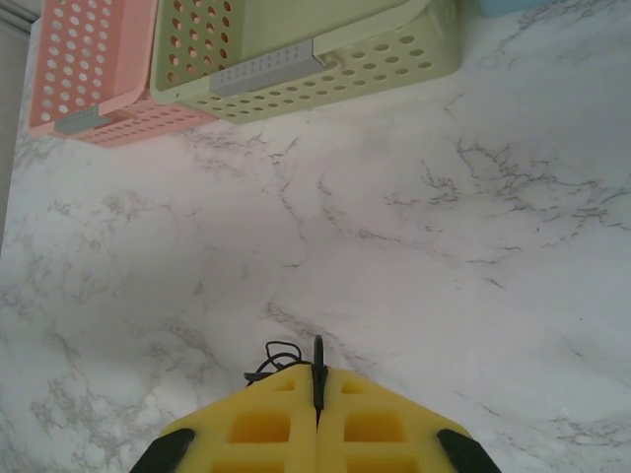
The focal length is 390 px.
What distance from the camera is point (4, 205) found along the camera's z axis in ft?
2.092

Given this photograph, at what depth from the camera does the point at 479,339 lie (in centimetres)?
22.0

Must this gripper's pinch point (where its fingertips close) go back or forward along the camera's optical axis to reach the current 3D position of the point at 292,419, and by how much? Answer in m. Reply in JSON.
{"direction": "back", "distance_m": 0.025}

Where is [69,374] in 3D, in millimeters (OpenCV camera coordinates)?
(-288, 159, 452)

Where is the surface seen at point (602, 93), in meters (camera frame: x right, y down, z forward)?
(0.150, -0.077, 0.202)

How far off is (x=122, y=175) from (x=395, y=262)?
0.342 meters

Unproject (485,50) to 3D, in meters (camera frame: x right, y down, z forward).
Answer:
(0.104, -0.116, 0.237)

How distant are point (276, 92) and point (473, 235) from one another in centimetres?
16.4

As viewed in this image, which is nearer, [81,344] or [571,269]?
[571,269]

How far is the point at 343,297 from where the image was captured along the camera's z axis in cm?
27.0

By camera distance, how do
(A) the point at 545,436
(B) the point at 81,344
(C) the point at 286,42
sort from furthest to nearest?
1. (B) the point at 81,344
2. (C) the point at 286,42
3. (A) the point at 545,436

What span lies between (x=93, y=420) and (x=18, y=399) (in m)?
0.184

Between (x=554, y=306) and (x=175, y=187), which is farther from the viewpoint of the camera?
(x=175, y=187)

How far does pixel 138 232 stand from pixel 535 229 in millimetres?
367

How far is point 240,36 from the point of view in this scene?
1.152ft

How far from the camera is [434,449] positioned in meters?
0.059

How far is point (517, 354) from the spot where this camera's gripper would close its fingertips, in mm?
161

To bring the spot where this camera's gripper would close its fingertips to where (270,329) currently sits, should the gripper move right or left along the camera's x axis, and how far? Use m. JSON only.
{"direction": "left", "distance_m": 0.035}

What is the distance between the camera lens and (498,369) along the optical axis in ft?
0.699

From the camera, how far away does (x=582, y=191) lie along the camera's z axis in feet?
0.662

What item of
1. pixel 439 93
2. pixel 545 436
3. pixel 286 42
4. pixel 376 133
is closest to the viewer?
pixel 545 436

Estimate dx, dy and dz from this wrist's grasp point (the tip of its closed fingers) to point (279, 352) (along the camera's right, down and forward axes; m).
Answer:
(-0.028, 0.050, 0.200)

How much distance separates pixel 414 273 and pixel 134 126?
29.9 cm

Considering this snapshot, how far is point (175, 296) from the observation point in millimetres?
366

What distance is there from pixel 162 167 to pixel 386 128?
248 mm

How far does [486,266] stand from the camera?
0.223 m

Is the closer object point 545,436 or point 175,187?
point 545,436
